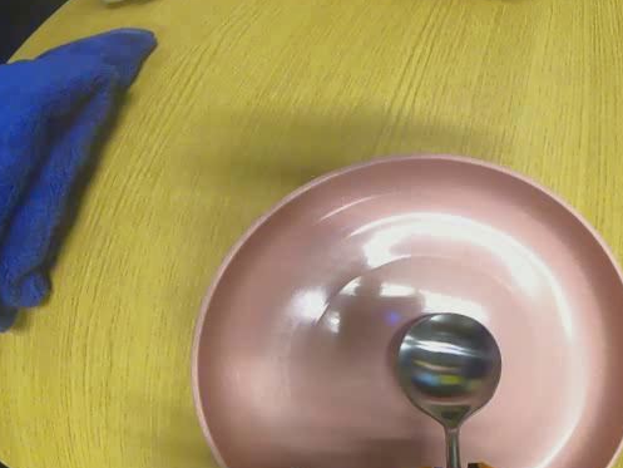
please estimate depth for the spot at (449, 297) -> 176 mm
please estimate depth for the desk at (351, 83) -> 223 mm
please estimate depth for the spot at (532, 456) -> 150 mm
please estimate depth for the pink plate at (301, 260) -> 183 mm
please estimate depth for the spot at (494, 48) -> 222 mm
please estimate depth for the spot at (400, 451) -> 161 mm
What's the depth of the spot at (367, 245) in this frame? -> 185 mm
